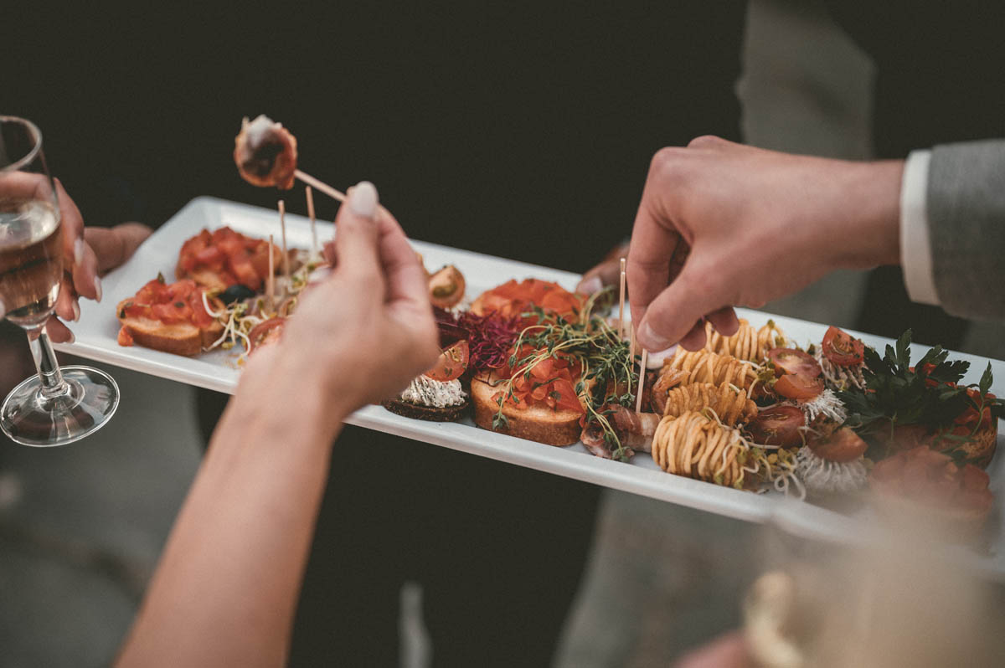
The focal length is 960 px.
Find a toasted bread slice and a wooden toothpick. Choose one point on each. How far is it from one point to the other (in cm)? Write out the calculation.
Toasted bread slice: at (523, 417), depth ≈ 51.3 cm
Wooden toothpick: at (328, 189), depth ≈ 47.6 cm
Gap across the image ≈ 15.2 cm
Depth gap = 51.3 - 47.6 = 3.7 cm
Total distance = √(gap across the image² + depth gap²) = √(15.2² + 3.7²) = 15.6 cm
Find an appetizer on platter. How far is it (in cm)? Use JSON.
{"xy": [167, 317], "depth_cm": 55.8}
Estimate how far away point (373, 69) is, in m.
0.647
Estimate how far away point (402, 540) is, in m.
0.437
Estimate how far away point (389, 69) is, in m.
0.644
